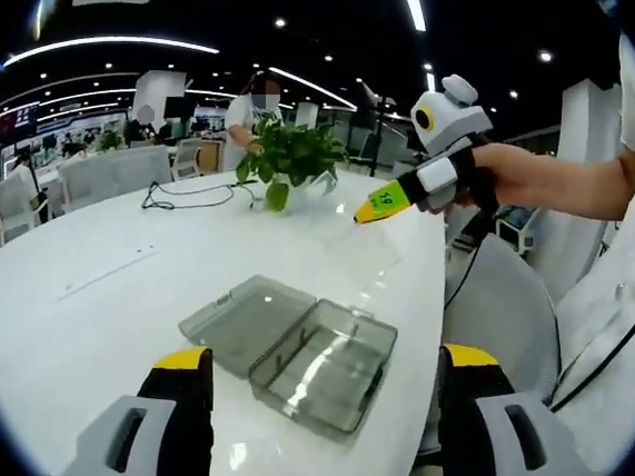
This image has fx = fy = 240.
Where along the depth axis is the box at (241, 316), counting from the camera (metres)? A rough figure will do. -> ~0.29 metres
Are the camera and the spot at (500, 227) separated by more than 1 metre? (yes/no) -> Yes
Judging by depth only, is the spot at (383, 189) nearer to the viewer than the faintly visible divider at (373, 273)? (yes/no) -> Yes
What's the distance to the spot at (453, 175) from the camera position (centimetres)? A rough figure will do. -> ~17 centimetres
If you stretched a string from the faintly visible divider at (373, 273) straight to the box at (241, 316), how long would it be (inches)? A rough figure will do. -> ~12 inches
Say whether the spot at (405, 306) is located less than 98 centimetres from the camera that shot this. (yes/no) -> Yes
